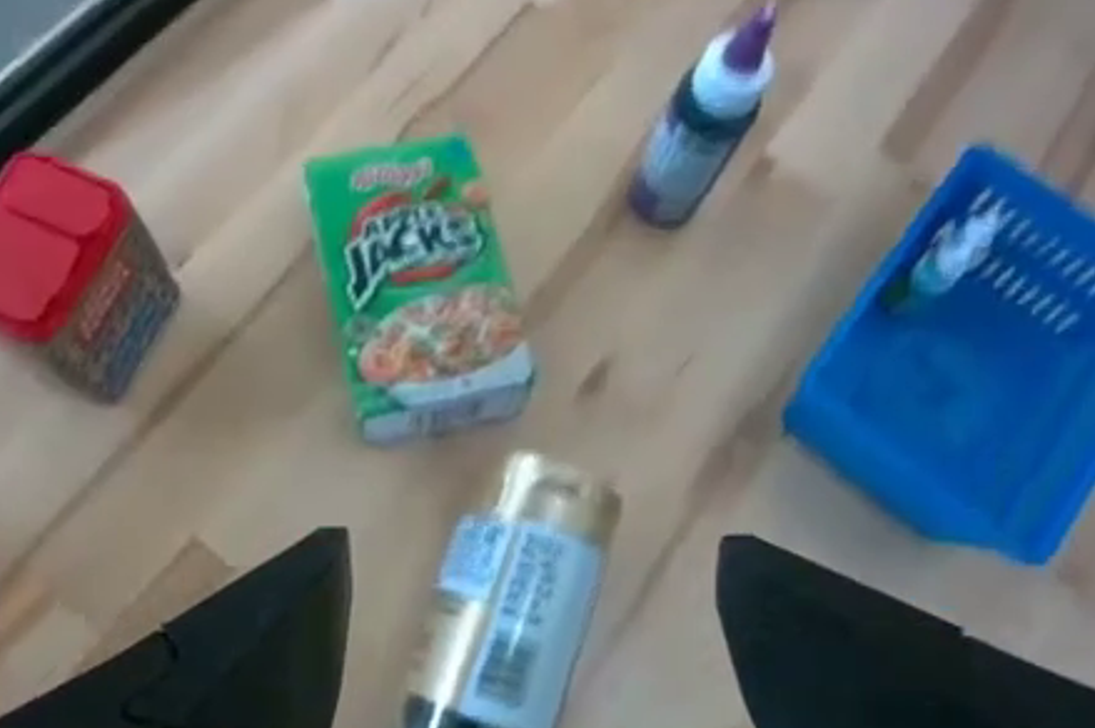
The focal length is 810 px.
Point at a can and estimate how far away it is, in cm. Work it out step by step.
Location: (510, 609)
Edges: (434, 592), (587, 637)
Apparent size = √((587 − 434)² + (637 − 592)²) = 159 px
Physical size ≈ 5.7 cm
Distance from the camera = focal length × physical size / apparent size = 810 × 5.7 / 159 = 29.0 cm
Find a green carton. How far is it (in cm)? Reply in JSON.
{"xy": [415, 282], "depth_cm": 32.8}
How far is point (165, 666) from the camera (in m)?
0.067
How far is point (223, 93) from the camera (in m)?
0.393
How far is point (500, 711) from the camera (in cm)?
27.0
